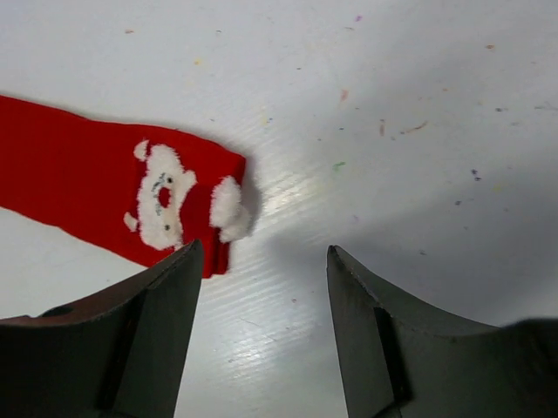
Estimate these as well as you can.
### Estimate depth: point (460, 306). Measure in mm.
172 mm

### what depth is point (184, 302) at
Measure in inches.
4.8 in

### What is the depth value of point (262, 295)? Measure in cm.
20.0 cm

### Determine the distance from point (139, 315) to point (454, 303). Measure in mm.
155 mm

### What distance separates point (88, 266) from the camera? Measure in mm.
234 mm

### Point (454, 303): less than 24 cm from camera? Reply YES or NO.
YES

